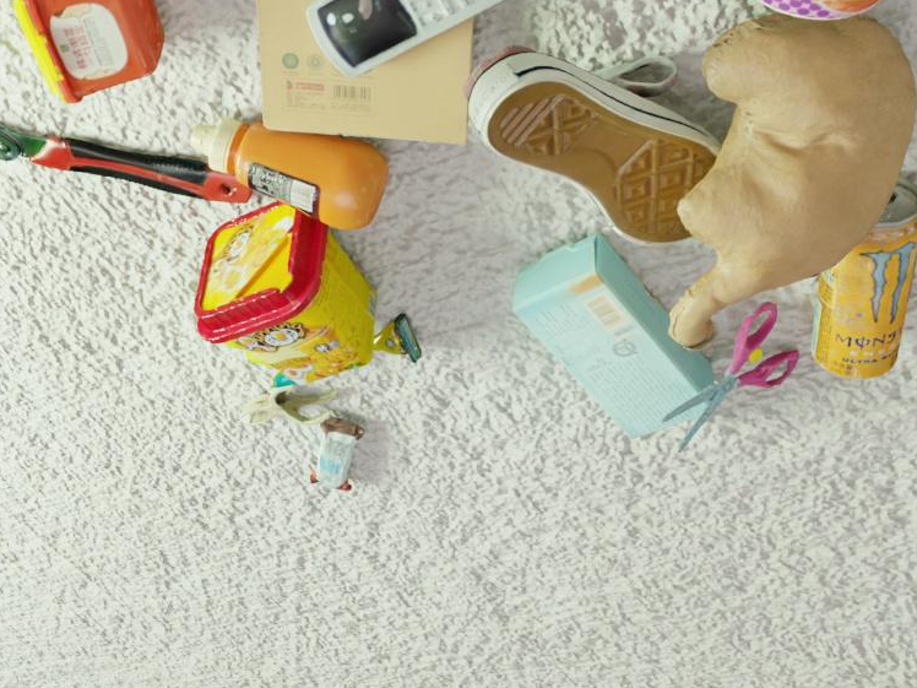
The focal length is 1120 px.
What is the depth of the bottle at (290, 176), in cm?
83.2
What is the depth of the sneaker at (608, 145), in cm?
73.5
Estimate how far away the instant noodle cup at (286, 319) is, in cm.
89.3
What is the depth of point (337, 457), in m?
1.058
